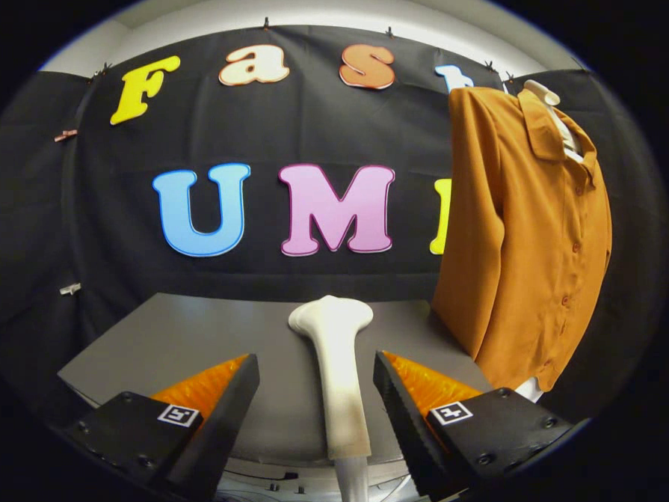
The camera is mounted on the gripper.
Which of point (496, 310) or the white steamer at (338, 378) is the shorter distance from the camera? The white steamer at (338, 378).
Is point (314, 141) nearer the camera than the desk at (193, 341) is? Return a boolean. False
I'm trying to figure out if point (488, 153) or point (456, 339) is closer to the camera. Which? Point (488, 153).
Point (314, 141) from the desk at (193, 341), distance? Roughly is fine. Roughly 667 mm.
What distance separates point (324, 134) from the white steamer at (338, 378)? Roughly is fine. Roughly 722 mm.
